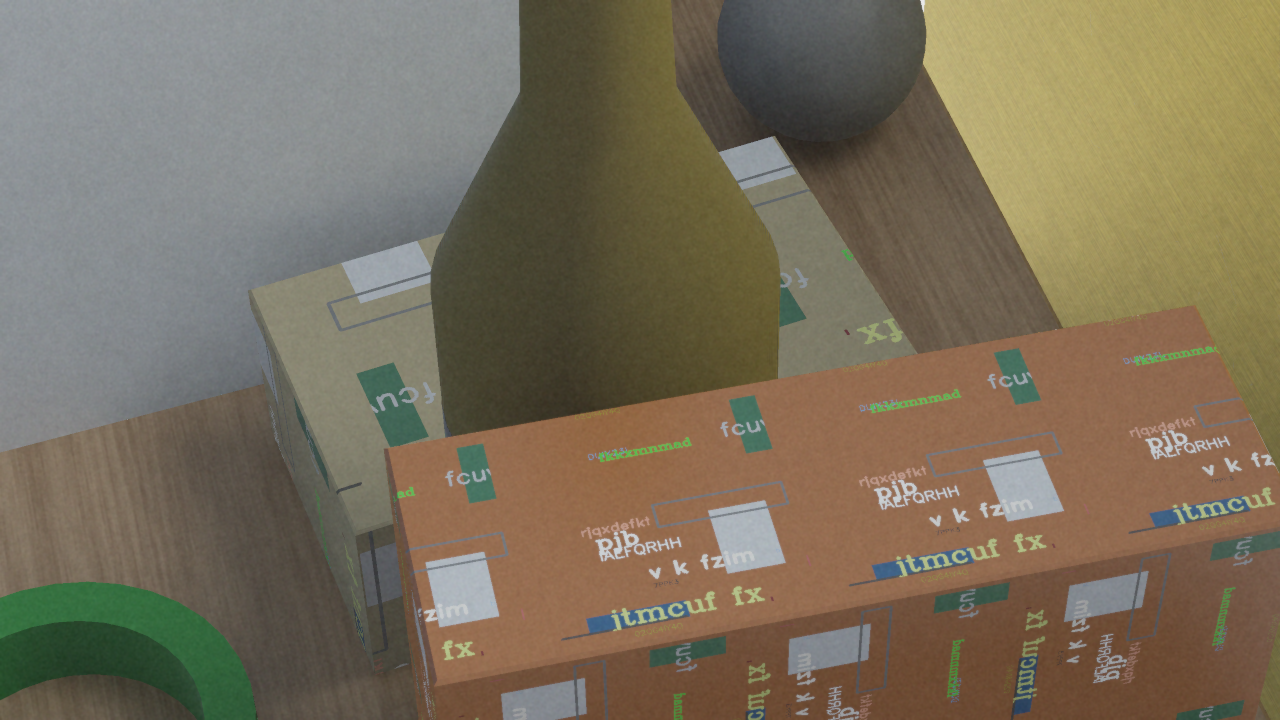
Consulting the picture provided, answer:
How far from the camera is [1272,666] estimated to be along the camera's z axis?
1.299 meters

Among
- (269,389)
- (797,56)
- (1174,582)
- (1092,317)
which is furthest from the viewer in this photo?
(1092,317)

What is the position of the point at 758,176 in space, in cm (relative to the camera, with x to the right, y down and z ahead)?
(3.4, -5.3, 80.2)

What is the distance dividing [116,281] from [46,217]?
0.034m

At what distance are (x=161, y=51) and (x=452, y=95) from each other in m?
0.087

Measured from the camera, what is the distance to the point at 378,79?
0.764m

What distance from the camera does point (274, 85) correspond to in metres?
0.754

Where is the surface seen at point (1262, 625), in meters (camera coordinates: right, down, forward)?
(0.122, 0.052, 0.544)

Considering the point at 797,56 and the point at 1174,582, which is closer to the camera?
the point at 1174,582

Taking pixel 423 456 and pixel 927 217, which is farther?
pixel 927 217

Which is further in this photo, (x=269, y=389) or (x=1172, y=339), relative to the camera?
(x=269, y=389)

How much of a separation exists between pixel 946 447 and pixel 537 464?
79 mm

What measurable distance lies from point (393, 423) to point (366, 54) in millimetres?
102

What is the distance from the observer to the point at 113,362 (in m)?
0.806

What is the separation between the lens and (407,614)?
0.564 metres

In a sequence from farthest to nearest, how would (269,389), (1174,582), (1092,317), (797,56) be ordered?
1. (1092,317)
2. (797,56)
3. (269,389)
4. (1174,582)

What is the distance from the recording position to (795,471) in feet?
1.744

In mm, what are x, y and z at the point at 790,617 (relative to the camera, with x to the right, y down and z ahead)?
(28, 47, 508)

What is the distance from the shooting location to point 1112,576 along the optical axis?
1.709 ft

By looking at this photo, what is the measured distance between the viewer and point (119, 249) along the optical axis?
0.776 meters

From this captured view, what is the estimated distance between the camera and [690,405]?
0.543m

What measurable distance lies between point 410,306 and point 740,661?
10.88 inches
